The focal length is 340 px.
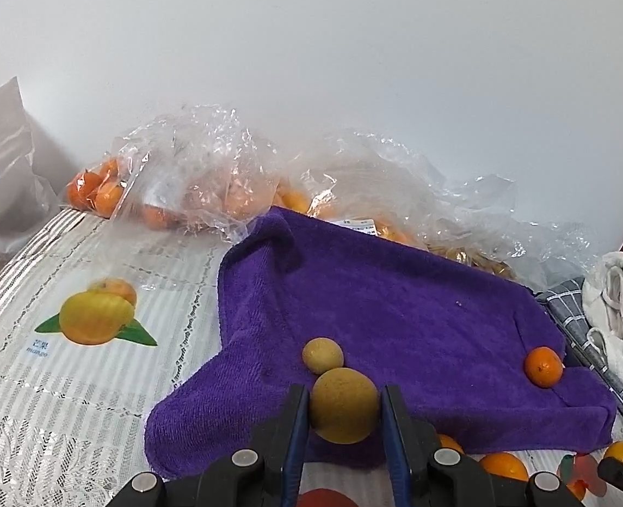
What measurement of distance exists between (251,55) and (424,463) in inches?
16.59

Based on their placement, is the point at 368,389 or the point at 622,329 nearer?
the point at 368,389

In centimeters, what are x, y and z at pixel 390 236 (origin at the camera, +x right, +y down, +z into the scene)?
(8.7, -2.0, 36.3)

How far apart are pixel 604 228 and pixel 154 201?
751mm

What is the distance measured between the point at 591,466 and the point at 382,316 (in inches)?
9.67

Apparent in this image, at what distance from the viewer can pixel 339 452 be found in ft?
0.48

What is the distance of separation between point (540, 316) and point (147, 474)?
0.41m

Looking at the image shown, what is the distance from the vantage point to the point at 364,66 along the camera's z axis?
364mm

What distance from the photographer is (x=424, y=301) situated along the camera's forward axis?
0.32 meters

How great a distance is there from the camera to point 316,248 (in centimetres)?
32.1

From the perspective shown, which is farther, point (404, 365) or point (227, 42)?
point (227, 42)

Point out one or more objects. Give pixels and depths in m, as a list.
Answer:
- smaller tan fruit (322, 354): 0.189 m
- round tan-brown fruit (344, 404): 0.104 m

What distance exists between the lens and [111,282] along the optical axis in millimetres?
217

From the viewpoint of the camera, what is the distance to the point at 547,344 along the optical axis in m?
0.29

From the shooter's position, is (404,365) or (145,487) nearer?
(145,487)

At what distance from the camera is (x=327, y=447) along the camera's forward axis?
0.479ft

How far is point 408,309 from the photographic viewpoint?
0.30 m

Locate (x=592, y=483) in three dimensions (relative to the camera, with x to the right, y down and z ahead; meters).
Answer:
(0.234, 0.182, 0.153)
